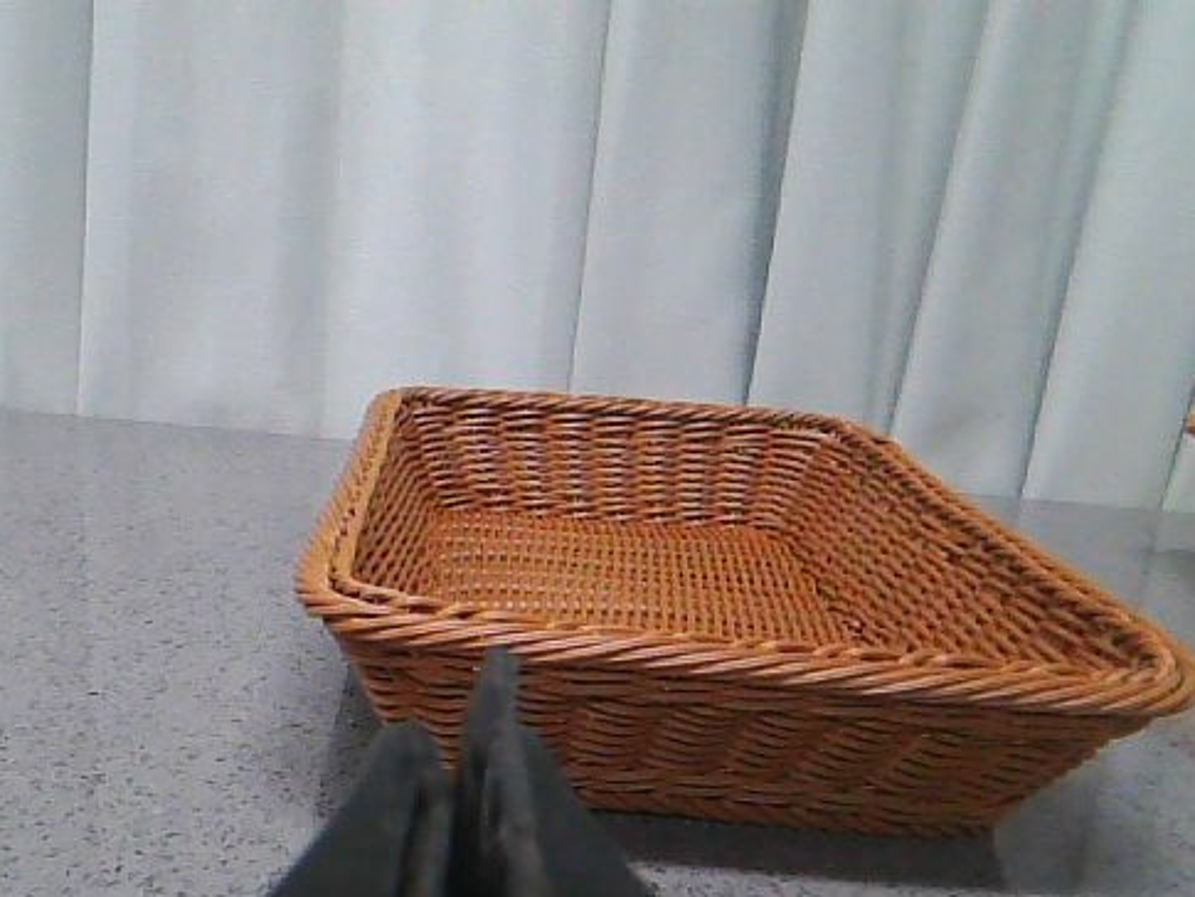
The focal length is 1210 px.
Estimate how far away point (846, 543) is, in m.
0.53
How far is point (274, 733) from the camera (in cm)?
38.0
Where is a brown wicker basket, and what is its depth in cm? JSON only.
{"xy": [737, 664], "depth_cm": 29.5}
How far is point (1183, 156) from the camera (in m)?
0.74
